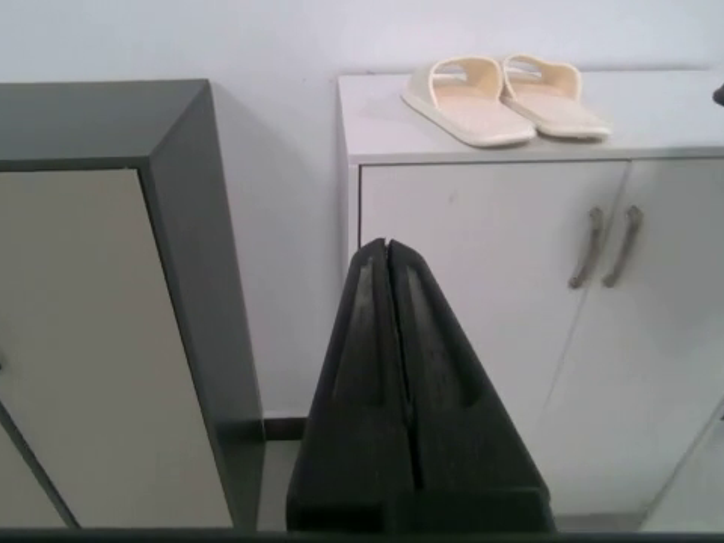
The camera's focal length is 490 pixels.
[INFO] the spot at (153, 258) vs the spot at (700, 297) farther: spot at (700, 297)
[INFO] the spot at (576, 287) vs the spot at (272, 322) farther: spot at (272, 322)
[INFO] the spot at (240, 347) vs the door handle at (592, 248) farther: spot at (240, 347)
[INFO] depth of the spot at (35, 331) (meters): 0.563
[INFO] 3D distance between the spot at (153, 258) and the door handle at (592, 248) (meters): 0.482
